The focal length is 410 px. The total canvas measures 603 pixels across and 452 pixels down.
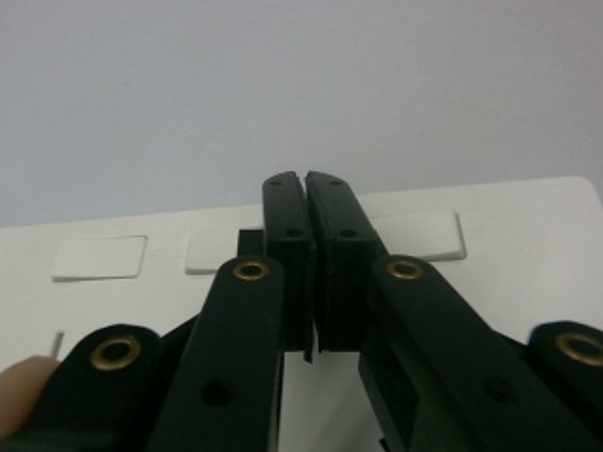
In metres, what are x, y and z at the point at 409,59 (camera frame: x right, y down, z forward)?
(0.047, -0.072, 0.181)

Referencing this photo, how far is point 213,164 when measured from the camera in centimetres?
17.0

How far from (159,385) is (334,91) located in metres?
0.149

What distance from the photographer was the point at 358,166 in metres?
0.155

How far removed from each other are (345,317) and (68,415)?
0.054 m

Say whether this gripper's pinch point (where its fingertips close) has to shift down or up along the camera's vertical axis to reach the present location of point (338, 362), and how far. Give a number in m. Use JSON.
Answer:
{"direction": "down", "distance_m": 0.028}

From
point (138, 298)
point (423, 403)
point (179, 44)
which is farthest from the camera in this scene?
point (179, 44)

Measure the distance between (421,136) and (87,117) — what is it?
16.3 cm

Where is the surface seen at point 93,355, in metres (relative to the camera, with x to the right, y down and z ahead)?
(-0.031, 0.019, 0.058)

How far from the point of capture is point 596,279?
98 millimetres

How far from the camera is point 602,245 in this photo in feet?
0.332

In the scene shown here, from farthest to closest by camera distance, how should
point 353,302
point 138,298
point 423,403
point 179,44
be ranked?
point 179,44
point 138,298
point 353,302
point 423,403

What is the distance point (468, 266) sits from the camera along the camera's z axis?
10.5cm

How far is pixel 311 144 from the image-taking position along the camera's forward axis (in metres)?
0.166

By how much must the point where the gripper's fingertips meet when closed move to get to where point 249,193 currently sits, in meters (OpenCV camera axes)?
(-0.022, -0.015, 0.046)

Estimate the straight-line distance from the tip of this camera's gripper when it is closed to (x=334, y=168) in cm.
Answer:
5.2

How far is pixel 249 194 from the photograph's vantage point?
0.158 meters

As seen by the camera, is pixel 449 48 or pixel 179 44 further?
pixel 179 44

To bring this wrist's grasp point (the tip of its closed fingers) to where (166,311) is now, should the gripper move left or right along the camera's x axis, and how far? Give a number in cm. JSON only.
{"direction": "left", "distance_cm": 4.0}

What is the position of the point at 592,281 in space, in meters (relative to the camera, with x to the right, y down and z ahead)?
(0.066, 0.013, 0.098)

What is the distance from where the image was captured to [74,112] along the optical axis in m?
0.208

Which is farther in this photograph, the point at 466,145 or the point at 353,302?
the point at 466,145

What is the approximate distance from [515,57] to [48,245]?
0.192 meters

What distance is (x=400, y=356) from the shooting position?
0.222 ft

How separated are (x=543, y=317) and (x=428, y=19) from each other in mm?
151

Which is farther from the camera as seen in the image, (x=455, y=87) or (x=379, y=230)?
(x=455, y=87)

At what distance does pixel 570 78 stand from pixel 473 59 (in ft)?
0.116
